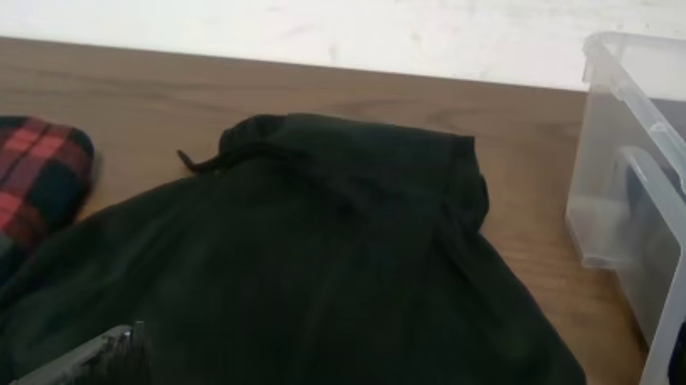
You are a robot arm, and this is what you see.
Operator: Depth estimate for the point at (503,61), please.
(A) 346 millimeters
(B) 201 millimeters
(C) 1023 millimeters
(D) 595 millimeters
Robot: D
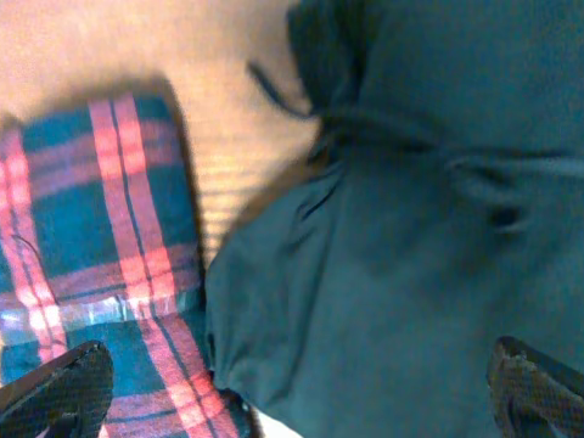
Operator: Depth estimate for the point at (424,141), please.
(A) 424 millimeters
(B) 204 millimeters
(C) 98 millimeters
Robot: B
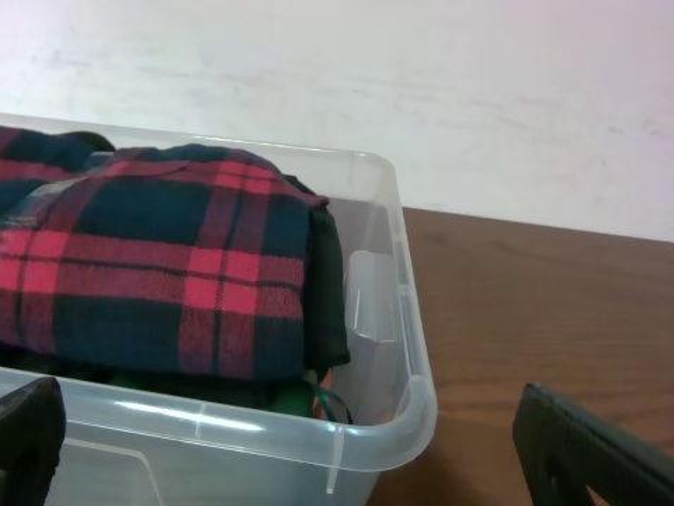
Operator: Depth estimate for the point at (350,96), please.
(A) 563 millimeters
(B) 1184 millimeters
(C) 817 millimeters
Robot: A
